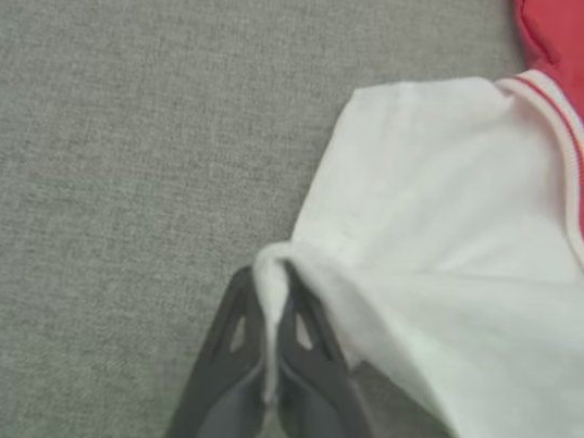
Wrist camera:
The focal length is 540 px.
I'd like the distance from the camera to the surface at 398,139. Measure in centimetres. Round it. about 16 cm
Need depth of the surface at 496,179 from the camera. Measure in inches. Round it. about 6 in
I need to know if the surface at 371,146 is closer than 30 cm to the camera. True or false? true
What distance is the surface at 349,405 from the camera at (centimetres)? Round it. about 7 cm
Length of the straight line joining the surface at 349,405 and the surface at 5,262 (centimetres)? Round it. about 9 cm
